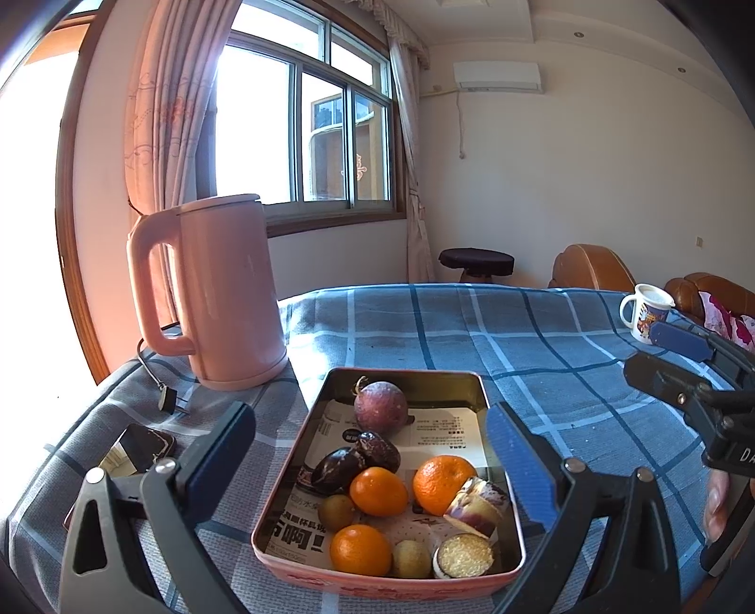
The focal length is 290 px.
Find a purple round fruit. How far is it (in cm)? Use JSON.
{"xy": [381, 410], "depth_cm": 23.1}
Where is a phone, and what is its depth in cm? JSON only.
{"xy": [140, 446], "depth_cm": 20.2}
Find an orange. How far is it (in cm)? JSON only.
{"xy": [439, 478], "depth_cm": 16.8}
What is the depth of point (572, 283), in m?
1.422
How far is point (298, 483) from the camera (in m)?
0.194
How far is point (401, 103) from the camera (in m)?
1.853
